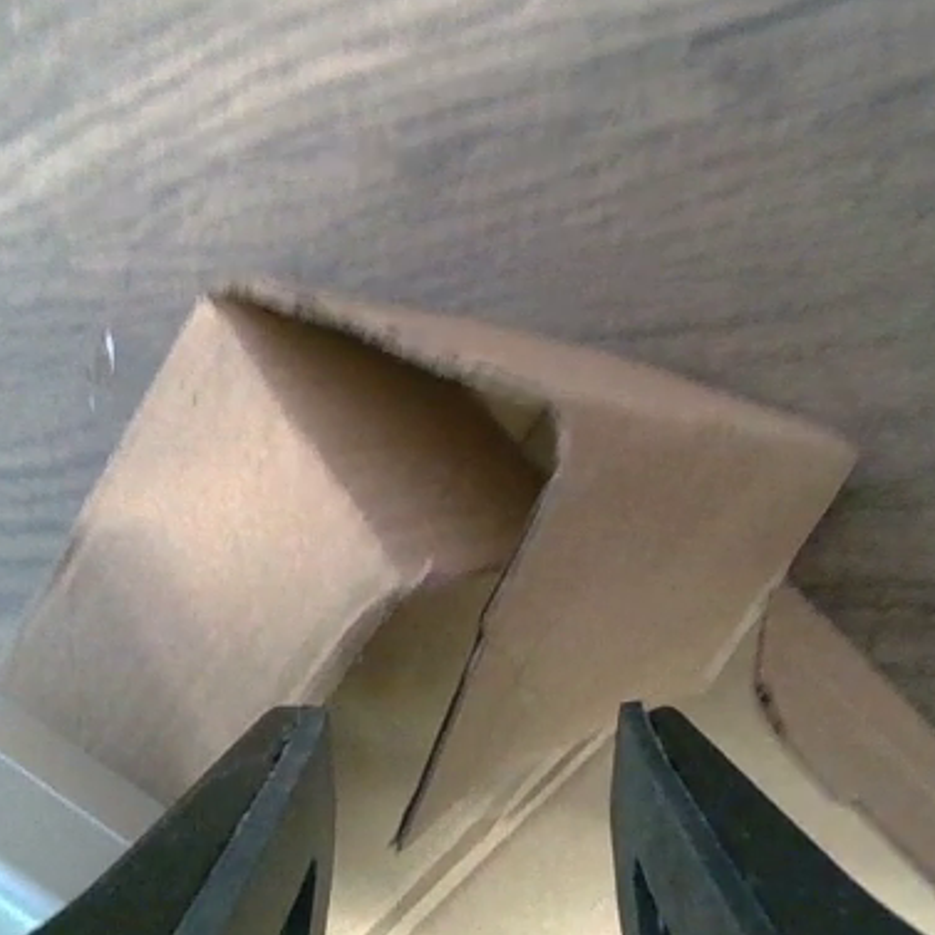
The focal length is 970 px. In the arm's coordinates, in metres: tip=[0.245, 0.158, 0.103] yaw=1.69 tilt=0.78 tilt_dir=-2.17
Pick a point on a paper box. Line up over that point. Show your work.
Paper box: pixel (469, 536)
Where the gripper would land: (767, 639)
Offset right in the picture ≈ -0.010 m
Offset up in the picture ≈ 0.021 m
Picture right, in the arm's axes = (cos(yaw), sin(yaw)) = (cos(1.69), sin(1.69)) = (-0.119, 0.993)
Picture up, in the arm's axes = (-sin(yaw), cos(yaw)) = (-0.993, -0.119)
Move = offset right × picture right + offset up × picture up = -0.010 × (-0.119, 0.993) + 0.021 × (-0.993, -0.119) = (-0.020, -0.012) m
Goal = tip + move = (0.245, 0.158) + (-0.020, -0.012) = (0.225, 0.146) m
Length of the move = √((-0.020)² + (-0.012)²) = 0.023 m
Lined up already (within 0.02 m)? 0.023 ≥ 0.02, so no
